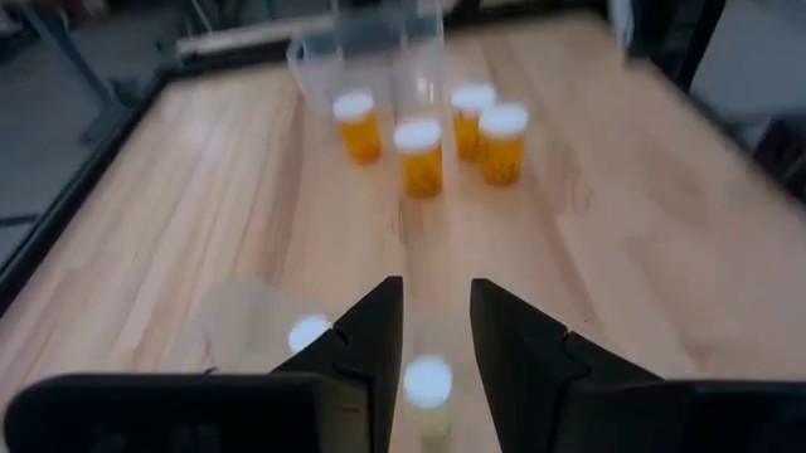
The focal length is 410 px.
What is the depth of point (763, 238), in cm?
33.2
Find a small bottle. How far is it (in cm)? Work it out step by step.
Pixel: (354, 106)
Opposite edges: (350, 92), (363, 163)
Size in the image = sqrt((363 - 350)^2 + (163 - 92)^2) = 72 px
Real size: about 7.9 cm
Distance = focal length * real size / size in the image = 410 * 7.9 / 72 = 45.0 cm
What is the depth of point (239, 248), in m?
0.406
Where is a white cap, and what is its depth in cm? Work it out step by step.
Pixel: (430, 376)
Opposite edges: (428, 355), (428, 408)
Size in the image = 408 - 355 = 53 px
Real size: about 2.8 cm
Distance = focal length * real size / size in the image = 410 * 2.8 / 53 = 21.7 cm
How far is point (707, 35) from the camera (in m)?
0.656
